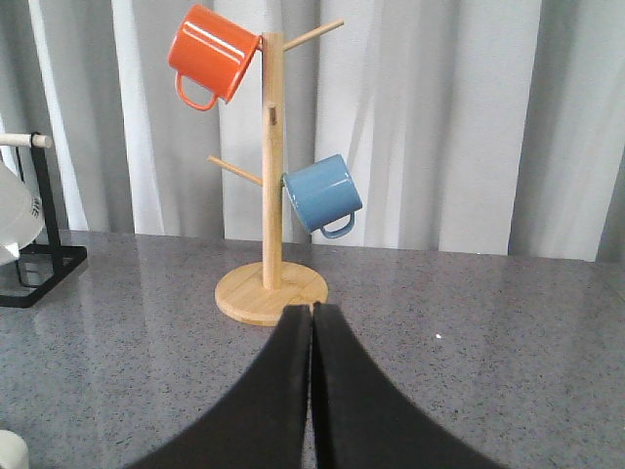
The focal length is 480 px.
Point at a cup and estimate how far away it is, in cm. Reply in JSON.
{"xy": [322, 191], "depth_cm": 49.5}
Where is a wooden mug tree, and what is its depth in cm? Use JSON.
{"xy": [252, 293], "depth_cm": 54.6}
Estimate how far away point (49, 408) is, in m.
0.394
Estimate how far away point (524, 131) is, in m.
0.624
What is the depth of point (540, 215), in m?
0.667
